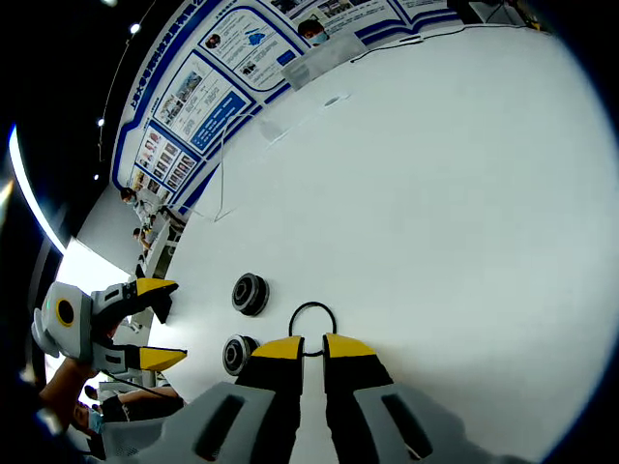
(1) What is the distance between the camera and the point at (191, 158)? Answer in a sentence.
Solution: Relative to the camera, the point at (191, 158) sits at a depth of 238.8 cm.
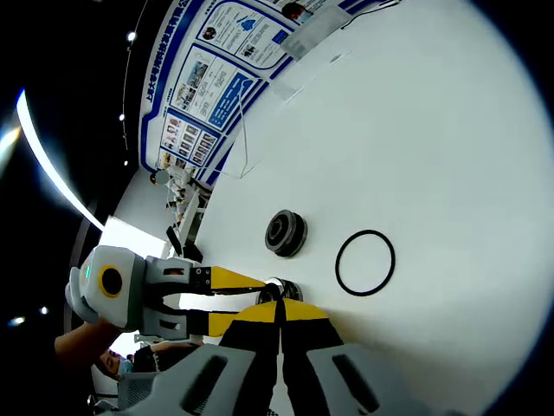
(2) What is the distance between the camera and the point at (271, 106)? Answer in a sentence.
Solution: Relative to the camera, the point at (271, 106) sits at a depth of 60.8 cm.
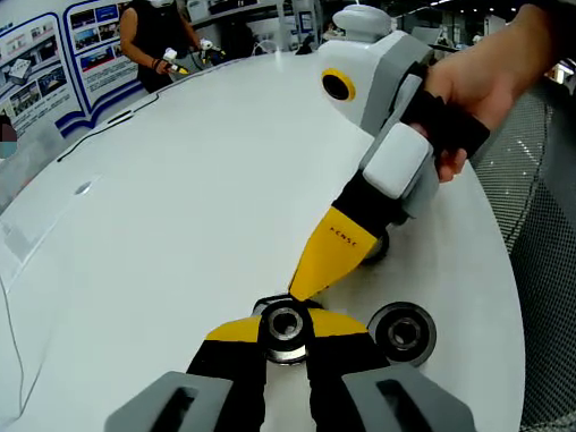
(3) What is the distance between the camera and the point at (233, 78)? Answer in a sentence.
Solution: Relative to the camera, the point at (233, 78) sits at a depth of 77.4 cm.
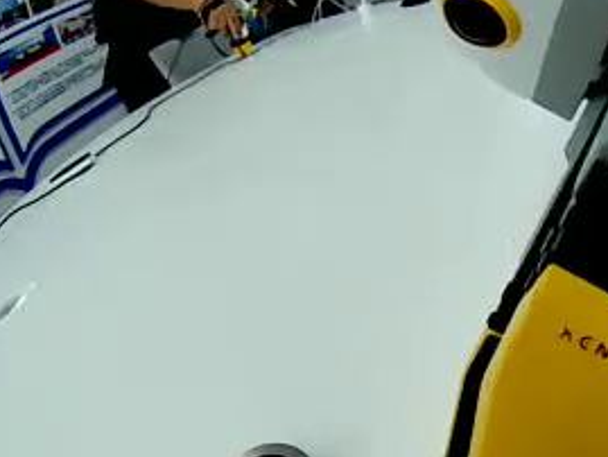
(4) What is the distance between the camera and the point at (285, 35)? Answer in a sentence.
Solution: Relative to the camera, the point at (285, 35) sits at a depth of 154.6 cm.
